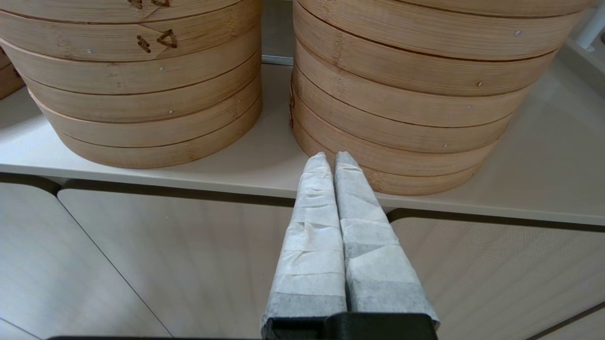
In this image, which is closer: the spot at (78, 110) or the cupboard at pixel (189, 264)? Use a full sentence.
Between the spot at (78, 110) and the cupboard at pixel (189, 264), the lens is nearest to the spot at (78, 110).
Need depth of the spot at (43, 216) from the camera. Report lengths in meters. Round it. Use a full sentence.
From where the picture was taken, the spot at (43, 216) is about 0.39 m away.
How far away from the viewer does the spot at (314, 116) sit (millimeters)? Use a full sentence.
Along the camera's viewing axis, the spot at (314, 116) is 314 mm out.
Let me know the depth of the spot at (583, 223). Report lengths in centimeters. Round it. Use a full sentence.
The spot at (583, 223) is at a depth of 32 cm.
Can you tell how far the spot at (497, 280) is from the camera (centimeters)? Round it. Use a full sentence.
Along the camera's viewing axis, the spot at (497, 280) is 44 cm out.
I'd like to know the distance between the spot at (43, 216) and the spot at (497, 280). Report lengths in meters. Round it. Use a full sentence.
Between the spot at (43, 216) and the spot at (497, 280), the distance is 0.63 m.
